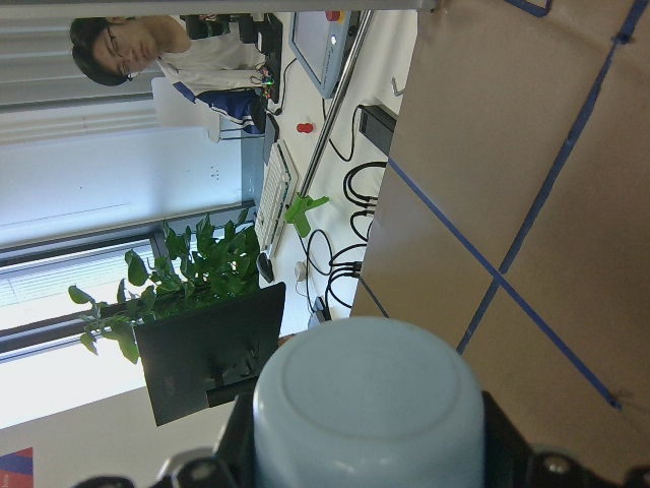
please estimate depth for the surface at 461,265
Roughly 571 millimetres.

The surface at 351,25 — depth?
Maybe 768 millimetres.

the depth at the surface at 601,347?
Close to 419 millimetres.

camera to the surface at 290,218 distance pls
1019 millimetres or so.

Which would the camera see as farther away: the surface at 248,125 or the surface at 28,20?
The surface at 248,125 is further away.

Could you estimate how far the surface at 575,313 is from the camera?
I'd estimate 437 millimetres.

